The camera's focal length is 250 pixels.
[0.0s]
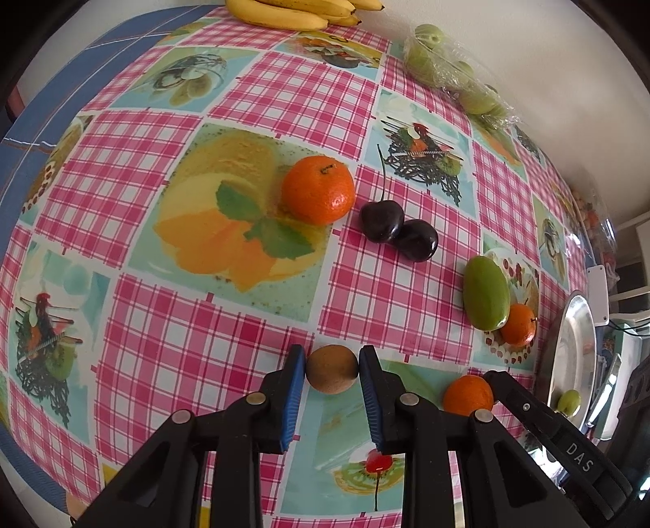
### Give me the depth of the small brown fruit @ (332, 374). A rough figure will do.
110 millimetres

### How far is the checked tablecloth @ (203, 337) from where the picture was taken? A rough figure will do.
118 millimetres

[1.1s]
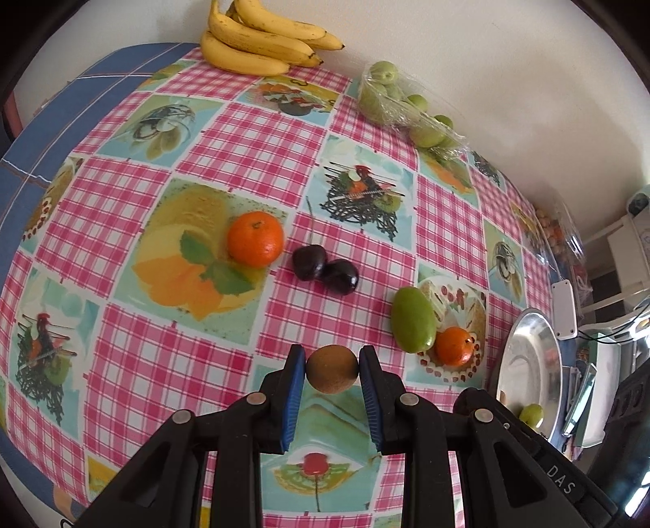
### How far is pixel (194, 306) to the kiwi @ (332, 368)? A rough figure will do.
110 millimetres

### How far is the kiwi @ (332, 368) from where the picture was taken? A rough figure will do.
109 millimetres

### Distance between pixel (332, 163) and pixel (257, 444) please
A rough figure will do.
249 millimetres

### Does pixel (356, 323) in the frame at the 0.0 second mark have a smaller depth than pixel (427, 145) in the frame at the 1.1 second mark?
yes

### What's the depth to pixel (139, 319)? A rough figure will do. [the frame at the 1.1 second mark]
139 millimetres

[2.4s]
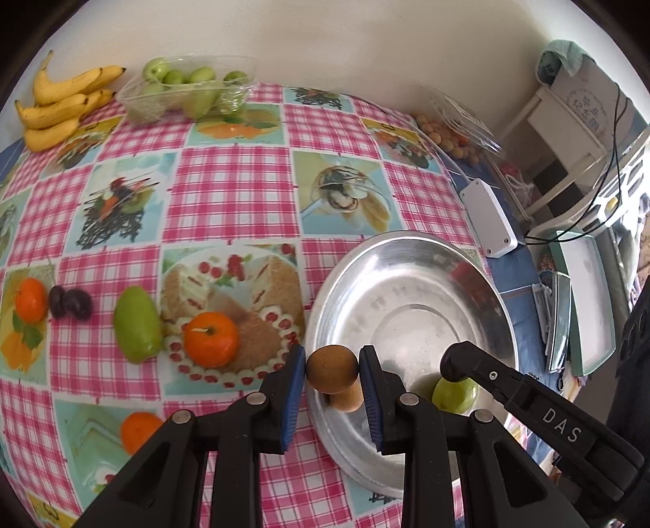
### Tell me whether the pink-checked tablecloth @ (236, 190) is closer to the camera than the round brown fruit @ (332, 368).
no

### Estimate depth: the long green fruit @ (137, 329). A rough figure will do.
120 millimetres

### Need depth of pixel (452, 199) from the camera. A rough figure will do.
319 millimetres

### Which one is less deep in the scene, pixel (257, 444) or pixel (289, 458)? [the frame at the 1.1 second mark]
pixel (257, 444)

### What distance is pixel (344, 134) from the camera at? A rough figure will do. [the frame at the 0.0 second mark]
167 millimetres

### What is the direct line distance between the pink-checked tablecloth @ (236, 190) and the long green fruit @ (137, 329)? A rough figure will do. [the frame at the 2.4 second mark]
152 millimetres

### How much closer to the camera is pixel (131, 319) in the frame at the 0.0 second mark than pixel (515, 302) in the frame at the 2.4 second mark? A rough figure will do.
186 millimetres

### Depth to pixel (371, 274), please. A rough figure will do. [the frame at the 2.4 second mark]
215 millimetres

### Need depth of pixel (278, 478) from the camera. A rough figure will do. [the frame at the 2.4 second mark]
137 millimetres

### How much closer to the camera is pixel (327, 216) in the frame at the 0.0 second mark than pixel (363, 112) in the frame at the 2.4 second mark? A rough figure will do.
215 millimetres

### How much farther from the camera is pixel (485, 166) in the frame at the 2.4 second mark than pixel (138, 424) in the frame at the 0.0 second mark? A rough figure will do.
341 millimetres

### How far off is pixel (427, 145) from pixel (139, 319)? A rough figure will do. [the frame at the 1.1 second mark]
386 millimetres

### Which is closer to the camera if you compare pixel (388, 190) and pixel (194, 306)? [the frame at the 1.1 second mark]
pixel (194, 306)

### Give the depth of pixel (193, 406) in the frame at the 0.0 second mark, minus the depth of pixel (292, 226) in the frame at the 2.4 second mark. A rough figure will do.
-108 millimetres

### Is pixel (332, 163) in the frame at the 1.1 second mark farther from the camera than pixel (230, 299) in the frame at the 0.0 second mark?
yes

